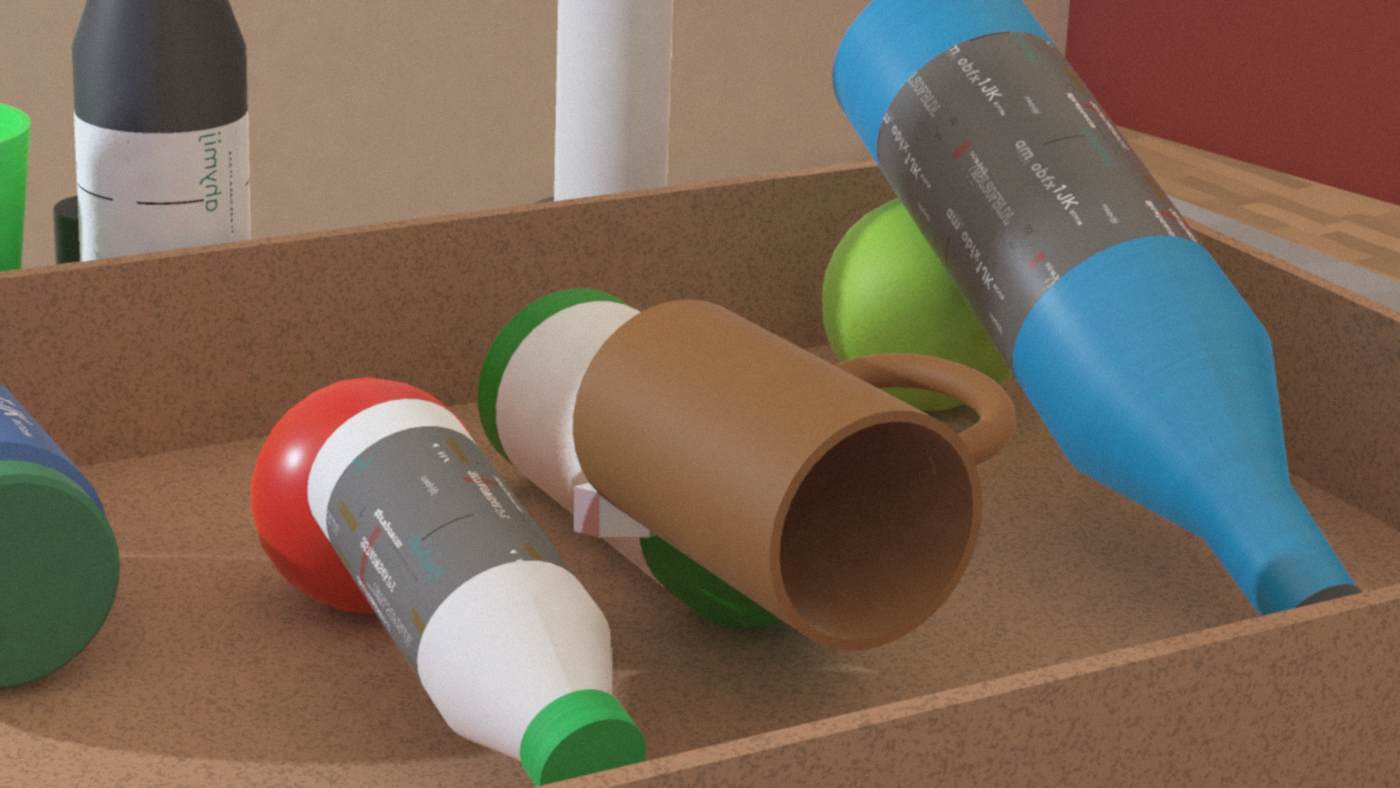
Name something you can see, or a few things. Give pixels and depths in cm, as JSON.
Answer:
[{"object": "mug", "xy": [743, 443], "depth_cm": 74.2}]

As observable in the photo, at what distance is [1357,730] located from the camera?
0.758m

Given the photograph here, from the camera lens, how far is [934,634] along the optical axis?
88.3cm

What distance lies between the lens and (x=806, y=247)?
3.620 ft

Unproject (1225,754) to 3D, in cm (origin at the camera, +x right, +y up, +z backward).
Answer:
(13.6, -9.4, -73.6)

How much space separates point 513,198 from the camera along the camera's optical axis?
160.44 inches

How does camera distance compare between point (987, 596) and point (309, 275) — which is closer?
point (987, 596)

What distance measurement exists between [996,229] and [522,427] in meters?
0.170

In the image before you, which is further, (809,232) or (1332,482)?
(809,232)

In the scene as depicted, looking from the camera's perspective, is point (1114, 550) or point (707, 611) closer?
point (707, 611)

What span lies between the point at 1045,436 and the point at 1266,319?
91 millimetres

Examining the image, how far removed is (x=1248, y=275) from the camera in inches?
40.24

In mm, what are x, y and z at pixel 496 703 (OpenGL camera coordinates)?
(-53, -80, -735)

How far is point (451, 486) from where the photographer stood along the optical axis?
78.2 cm

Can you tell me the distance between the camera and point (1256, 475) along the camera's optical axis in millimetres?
872

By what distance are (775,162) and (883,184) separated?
3.338 meters

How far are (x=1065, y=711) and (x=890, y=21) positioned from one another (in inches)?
14.33

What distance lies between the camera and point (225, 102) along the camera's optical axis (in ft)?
3.212
